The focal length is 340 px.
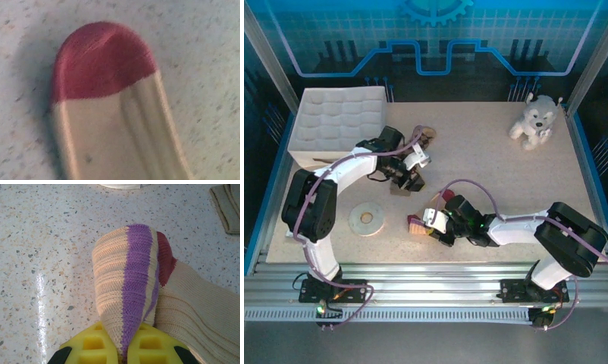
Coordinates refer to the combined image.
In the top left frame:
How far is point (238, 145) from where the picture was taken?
0.247 meters

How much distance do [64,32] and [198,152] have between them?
11.9cm

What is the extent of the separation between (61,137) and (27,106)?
27 mm

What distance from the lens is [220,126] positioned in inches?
9.62

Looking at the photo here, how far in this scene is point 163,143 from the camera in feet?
0.708

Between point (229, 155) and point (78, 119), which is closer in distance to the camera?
point (78, 119)

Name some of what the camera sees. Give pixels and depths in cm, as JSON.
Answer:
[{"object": "tan sock", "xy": [112, 142], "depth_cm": 19.7}]

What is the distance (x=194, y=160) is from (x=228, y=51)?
91 mm

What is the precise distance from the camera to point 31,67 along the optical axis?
0.629ft

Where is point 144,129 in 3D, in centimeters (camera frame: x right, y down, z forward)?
(1.4, 2.4, 20.6)

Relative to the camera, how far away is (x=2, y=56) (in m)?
0.186

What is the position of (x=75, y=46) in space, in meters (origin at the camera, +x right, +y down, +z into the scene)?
(-0.023, -0.023, 0.174)

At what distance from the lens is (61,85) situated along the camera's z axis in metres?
0.176

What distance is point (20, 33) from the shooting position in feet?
0.635

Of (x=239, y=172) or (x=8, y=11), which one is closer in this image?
(x=8, y=11)

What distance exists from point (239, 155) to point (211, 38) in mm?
88

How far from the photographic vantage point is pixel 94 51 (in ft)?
0.596
